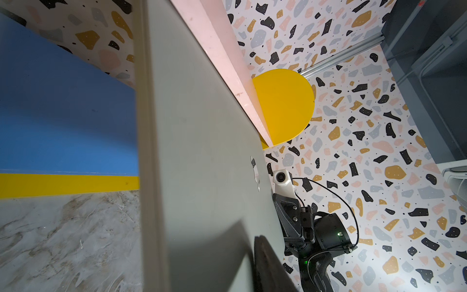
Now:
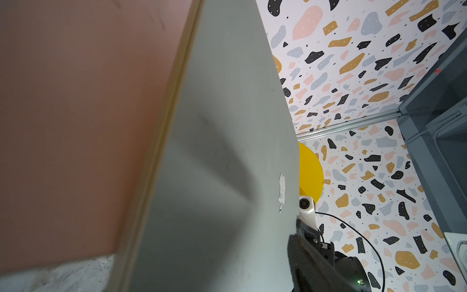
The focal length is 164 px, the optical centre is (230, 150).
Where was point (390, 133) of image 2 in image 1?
[375, 60]
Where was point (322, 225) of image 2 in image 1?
[317, 159]
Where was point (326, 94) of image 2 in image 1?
[309, 21]
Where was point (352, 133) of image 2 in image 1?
[338, 68]
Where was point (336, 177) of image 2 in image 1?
[327, 113]
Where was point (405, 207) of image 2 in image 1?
[392, 127]
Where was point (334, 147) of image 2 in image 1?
[323, 84]
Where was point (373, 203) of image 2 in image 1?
[362, 129]
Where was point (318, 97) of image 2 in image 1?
[302, 27]
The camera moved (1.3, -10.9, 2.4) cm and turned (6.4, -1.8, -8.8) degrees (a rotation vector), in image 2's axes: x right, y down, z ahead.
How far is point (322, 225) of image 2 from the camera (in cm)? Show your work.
Match in image 1: (317, 159)
Lens distortion: small, but non-square pixels can throw off triangulation
Depth by eye ≈ 66.9 cm
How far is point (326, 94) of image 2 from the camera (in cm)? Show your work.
Match in image 1: (309, 21)
Lens distortion: small, but non-square pixels can throw off triangulation
Depth by eye ≈ 50.9 cm
